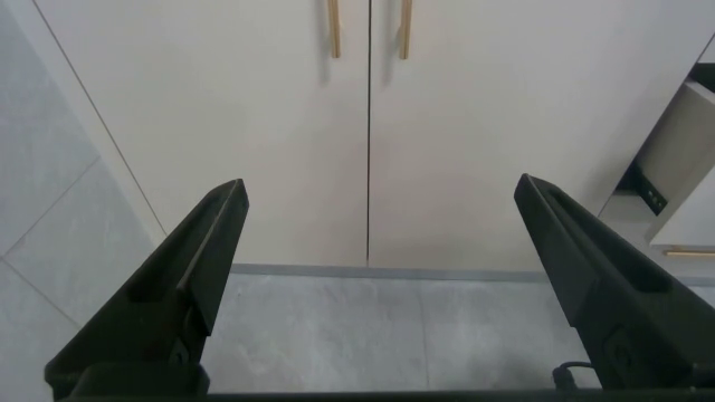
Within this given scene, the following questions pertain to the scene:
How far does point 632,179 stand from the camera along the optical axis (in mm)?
547

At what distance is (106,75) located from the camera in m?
0.456

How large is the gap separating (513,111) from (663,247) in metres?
0.415

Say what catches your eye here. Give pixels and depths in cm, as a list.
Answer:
- double cabinet doors (369, 123): 49.6 cm

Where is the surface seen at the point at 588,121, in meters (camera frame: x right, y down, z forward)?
(0.303, -0.111, 0.480)

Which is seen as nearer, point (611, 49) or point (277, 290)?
point (611, 49)

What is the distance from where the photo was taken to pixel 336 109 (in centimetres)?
48.2

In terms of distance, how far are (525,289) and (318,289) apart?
0.445 m

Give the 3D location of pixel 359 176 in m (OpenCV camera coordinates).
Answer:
(0.002, -0.043, 0.565)

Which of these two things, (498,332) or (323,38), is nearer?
(323,38)

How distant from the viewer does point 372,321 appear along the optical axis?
2.446 feet

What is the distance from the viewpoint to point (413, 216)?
0.623 m

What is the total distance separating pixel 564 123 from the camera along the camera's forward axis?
48.4 centimetres

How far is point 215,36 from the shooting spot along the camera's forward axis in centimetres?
41.8

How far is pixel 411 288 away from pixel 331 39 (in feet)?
1.826

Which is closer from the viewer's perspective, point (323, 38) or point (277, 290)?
point (323, 38)

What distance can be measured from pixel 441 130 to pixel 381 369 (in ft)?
1.478

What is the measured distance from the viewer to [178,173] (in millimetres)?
568
